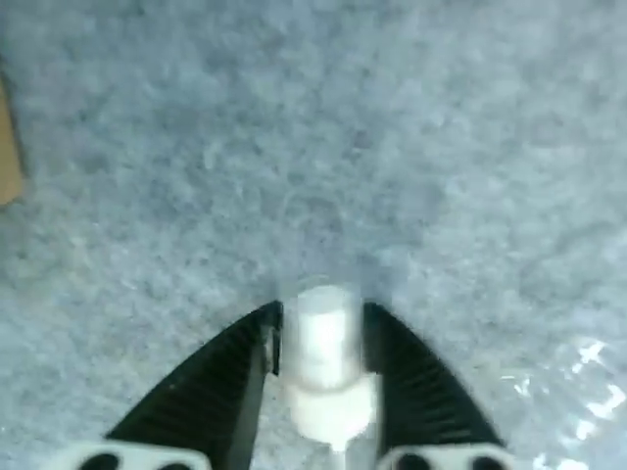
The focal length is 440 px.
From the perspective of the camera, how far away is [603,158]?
3.69 inches

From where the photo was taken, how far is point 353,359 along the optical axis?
120 mm

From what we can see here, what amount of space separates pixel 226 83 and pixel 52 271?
0.08m

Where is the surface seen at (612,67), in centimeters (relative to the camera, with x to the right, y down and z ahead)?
(5.5, -3.2, 8.5)

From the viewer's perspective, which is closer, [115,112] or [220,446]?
[220,446]

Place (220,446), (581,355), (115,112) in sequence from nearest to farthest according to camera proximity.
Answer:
1. (220,446)
2. (115,112)
3. (581,355)

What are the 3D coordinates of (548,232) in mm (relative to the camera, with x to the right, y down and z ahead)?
(52, -1, 104)

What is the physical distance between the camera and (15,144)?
0.10m

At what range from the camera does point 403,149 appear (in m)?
0.10

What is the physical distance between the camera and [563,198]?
9.9 centimetres

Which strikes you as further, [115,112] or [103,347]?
[103,347]

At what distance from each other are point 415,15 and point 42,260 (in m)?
0.12

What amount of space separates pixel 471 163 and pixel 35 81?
0.10m

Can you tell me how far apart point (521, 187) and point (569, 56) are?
1.09 inches

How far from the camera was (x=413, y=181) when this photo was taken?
10.1 centimetres

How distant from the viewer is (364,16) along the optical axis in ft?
0.28

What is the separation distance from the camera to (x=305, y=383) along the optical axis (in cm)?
11.9

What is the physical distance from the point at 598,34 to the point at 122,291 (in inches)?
5.09

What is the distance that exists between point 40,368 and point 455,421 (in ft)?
0.45

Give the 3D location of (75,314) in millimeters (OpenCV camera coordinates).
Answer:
(-75, 24, 133)

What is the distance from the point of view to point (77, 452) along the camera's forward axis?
70 millimetres

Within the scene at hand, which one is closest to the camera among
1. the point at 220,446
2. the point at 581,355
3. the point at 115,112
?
the point at 220,446
